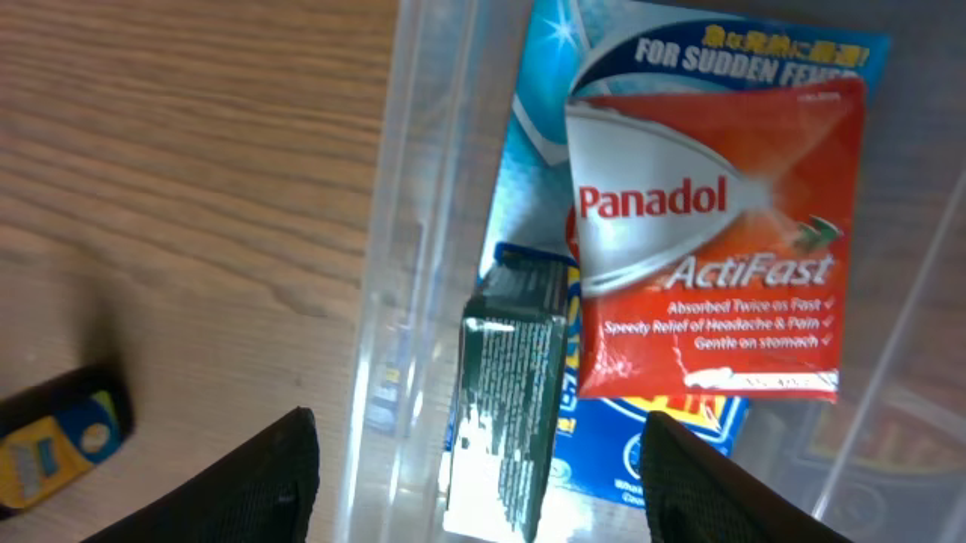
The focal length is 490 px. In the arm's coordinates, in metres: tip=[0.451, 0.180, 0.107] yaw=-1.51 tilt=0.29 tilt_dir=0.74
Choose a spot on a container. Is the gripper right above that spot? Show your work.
Container: pixel (861, 457)
Going straight down, the gripper lands at: (497, 391)
Offset right in the image ≈ 0.136 m
Offset up in the image ≈ -0.060 m
Image right, in the arm's axes = (cos(yaw), sin(yaw)) = (cos(-1.51), sin(-1.51)) = (0.061, -0.998)
Image up, in the arm's axes = (-sin(yaw), cos(yaw)) = (0.998, 0.061)
Move = offset right × image right + offset up × image up = 0.136 × (0.061, -0.998) + (-0.060) × (0.998, 0.061) = (-0.052, -0.139) m
New position = tip + move = (0.451, 0.180) + (-0.052, -0.139) = (0.399, 0.041) m
Length of the move = √((-0.052)² + (-0.139)²) = 0.148 m
Lined up (within 0.02 m)? 0.148 ≥ 0.02, so no
